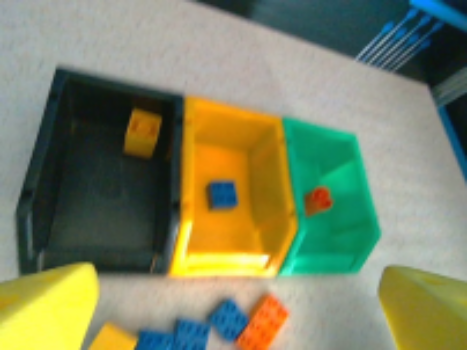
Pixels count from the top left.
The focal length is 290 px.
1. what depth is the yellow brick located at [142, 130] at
30.8 cm.
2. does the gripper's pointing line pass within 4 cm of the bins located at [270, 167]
No.
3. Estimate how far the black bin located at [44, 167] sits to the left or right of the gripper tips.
15.7 cm to the left.
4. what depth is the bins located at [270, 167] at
33.8 cm.
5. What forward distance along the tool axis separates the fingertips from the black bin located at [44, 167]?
13.6 cm.
